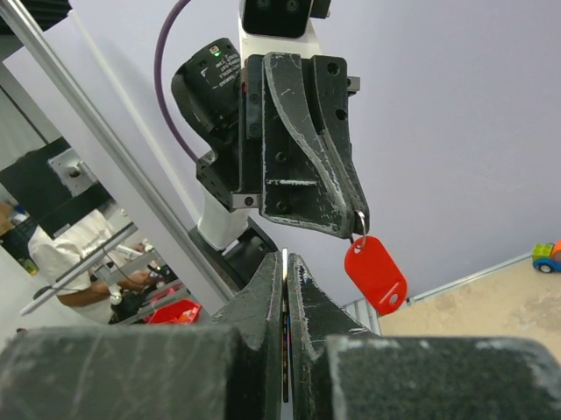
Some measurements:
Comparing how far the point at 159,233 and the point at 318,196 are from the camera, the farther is the point at 159,233.
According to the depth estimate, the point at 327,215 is 19.2 cm from the camera.
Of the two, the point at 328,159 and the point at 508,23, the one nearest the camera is the point at 328,159.
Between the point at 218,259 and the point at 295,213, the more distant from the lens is the point at 218,259.
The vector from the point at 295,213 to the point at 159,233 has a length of 86.3 cm.
